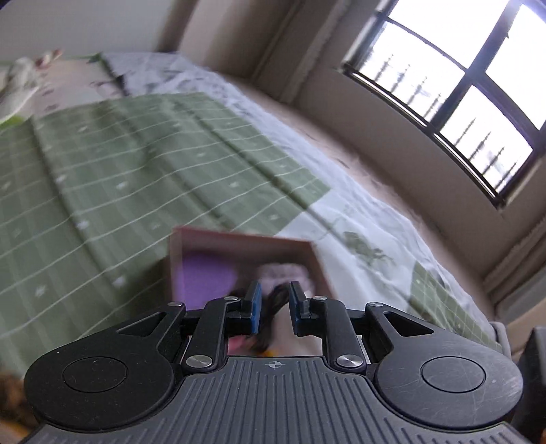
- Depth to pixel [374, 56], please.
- About 1.25 metres from the camera.
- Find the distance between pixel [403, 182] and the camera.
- It's about 1.40 metres away.
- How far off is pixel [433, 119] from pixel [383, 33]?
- That's roughly 0.64 metres.
